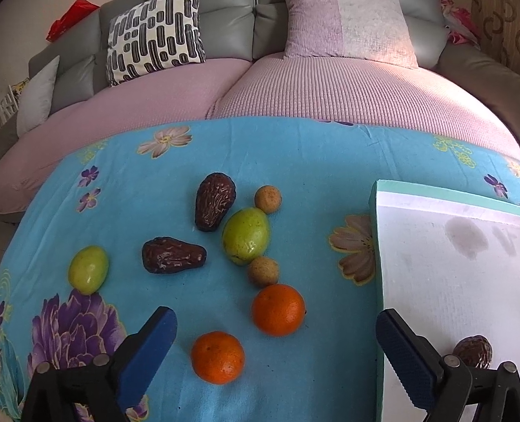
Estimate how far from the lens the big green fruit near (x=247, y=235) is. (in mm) 181 mm
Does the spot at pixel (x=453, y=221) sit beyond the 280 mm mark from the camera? no
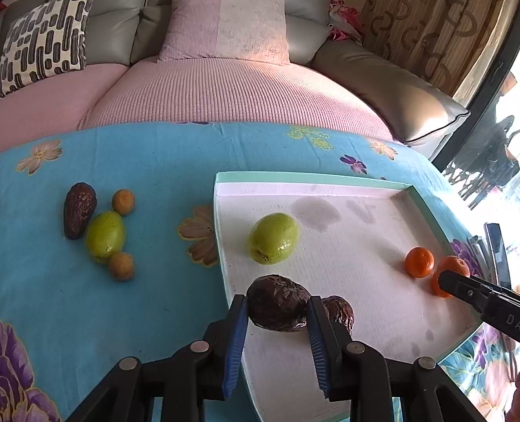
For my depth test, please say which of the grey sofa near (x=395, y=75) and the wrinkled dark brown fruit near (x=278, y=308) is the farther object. the grey sofa
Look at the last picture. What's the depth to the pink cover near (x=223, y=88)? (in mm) 446 mm
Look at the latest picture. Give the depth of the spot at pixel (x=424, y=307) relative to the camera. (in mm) 211 mm
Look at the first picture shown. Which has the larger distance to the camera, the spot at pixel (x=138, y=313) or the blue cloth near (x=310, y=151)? the blue cloth near (x=310, y=151)
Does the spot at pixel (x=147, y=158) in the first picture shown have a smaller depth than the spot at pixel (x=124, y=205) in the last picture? no
